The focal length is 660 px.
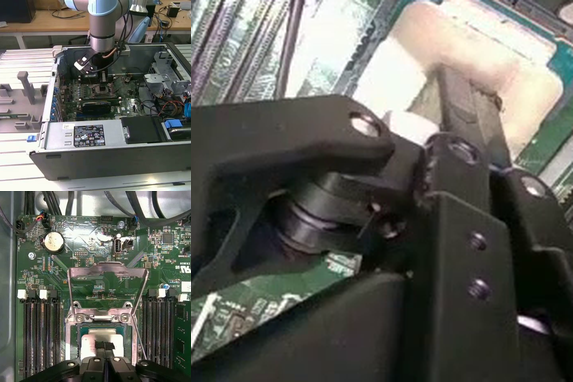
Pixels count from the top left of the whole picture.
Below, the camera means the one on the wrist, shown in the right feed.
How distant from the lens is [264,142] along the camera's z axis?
98 mm

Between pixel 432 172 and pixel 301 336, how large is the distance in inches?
1.80

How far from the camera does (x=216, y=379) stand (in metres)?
0.07

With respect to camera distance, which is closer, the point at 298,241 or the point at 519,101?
the point at 298,241

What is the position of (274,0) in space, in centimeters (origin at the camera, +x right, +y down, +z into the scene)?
(-2.5, -4.5, 15.1)

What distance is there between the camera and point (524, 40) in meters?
0.15

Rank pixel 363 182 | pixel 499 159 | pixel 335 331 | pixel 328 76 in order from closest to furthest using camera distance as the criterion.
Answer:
pixel 335 331
pixel 363 182
pixel 499 159
pixel 328 76

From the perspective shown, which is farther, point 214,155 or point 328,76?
point 328,76

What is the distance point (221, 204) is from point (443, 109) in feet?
0.21

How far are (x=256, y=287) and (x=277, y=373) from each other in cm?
13.9

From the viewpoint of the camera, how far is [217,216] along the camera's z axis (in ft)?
0.33

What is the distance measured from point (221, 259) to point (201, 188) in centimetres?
2.3

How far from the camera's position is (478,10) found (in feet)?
0.47

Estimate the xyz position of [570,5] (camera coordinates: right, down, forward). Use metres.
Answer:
(0.043, -0.042, 0.145)

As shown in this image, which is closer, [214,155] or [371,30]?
[214,155]

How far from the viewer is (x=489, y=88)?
0.15 metres

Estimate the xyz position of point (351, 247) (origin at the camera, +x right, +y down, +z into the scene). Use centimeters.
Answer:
(-0.5, 1.0, 11.5)

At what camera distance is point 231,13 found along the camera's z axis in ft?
0.50

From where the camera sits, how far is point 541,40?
147 millimetres

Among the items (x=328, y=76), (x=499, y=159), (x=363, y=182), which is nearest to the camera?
(x=363, y=182)

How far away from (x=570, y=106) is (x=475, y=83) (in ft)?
0.09

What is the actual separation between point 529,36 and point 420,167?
0.05 metres

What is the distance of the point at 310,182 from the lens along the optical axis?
10.9 cm
